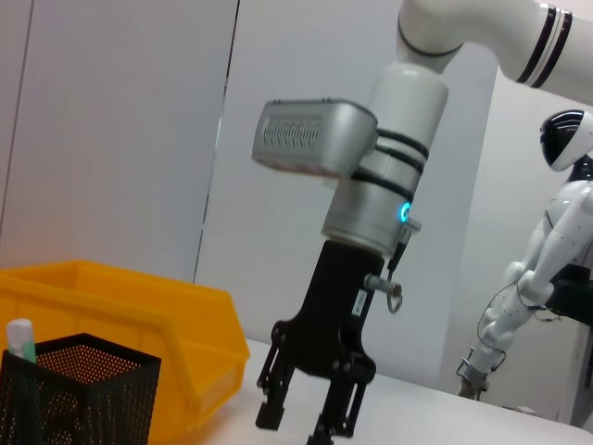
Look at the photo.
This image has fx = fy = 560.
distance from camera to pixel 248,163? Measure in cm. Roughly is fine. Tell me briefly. Its depth is about 89 centimeters.
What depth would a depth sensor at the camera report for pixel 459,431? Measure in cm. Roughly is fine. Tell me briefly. Depth: 65 centimeters.
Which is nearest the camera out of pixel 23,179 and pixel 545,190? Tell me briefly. Pixel 23,179, by the look of it.
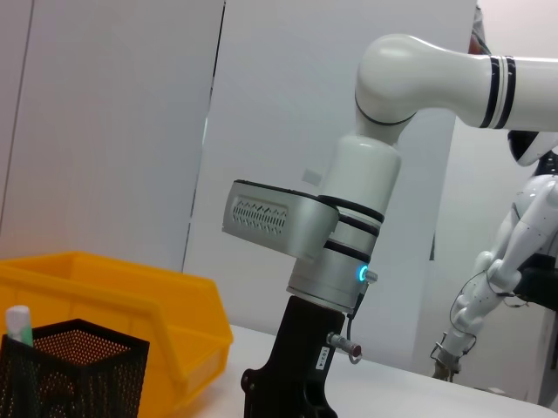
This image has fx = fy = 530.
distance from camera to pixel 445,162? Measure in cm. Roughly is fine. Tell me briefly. Its depth is about 82 centimeters.
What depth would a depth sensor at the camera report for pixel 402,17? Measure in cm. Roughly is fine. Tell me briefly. Depth: 83 centimeters.
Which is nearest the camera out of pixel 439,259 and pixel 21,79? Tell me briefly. Pixel 21,79, by the look of it.
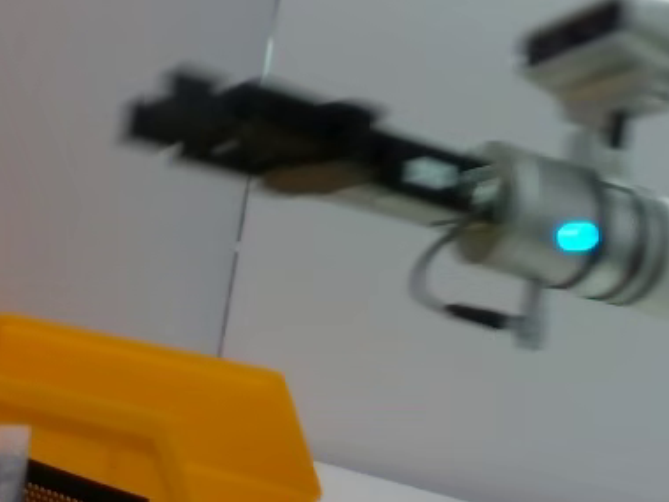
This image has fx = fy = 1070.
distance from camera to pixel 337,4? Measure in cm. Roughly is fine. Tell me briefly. Its depth is about 90 centimeters.
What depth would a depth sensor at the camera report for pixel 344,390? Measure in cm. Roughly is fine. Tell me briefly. Depth: 91 centimeters.
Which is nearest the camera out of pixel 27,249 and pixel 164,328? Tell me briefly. Pixel 27,249, by the look of it.
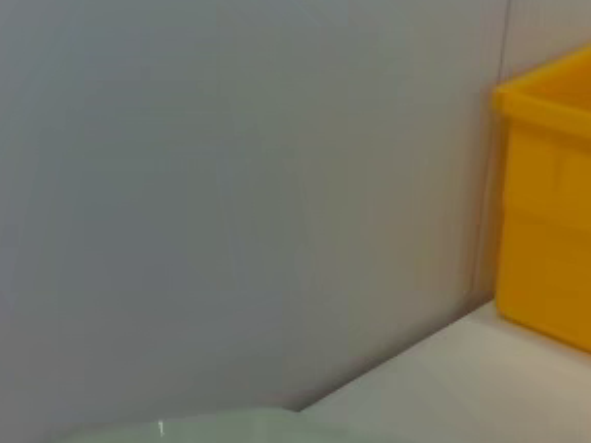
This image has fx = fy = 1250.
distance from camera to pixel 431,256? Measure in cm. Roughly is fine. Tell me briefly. Its depth is about 59 centimeters.
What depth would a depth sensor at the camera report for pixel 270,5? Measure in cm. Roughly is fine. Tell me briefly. Depth: 44 centimeters.
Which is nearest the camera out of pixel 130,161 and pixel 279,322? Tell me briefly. Pixel 130,161, by the look of it.
